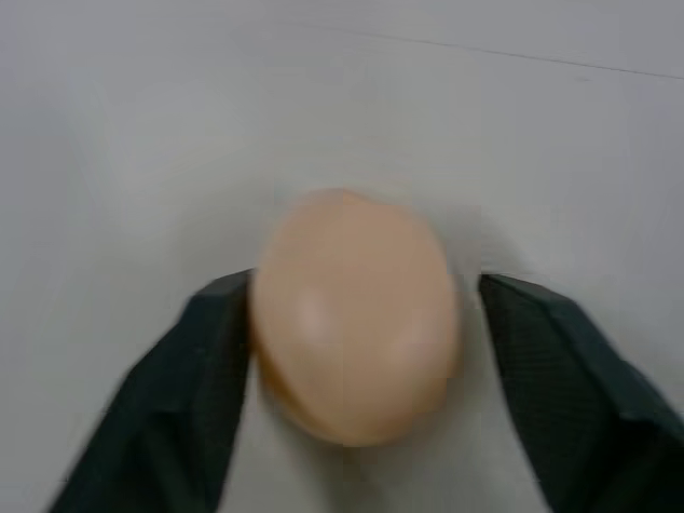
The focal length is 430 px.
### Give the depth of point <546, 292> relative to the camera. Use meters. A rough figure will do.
0.08 meters.

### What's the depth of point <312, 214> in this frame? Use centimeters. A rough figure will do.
10 centimeters.

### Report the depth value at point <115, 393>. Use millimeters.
63 millimeters.

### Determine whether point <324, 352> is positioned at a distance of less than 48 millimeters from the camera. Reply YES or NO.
NO.

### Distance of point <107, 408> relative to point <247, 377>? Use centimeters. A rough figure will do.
3 centimeters.

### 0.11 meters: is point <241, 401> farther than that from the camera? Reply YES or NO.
NO.

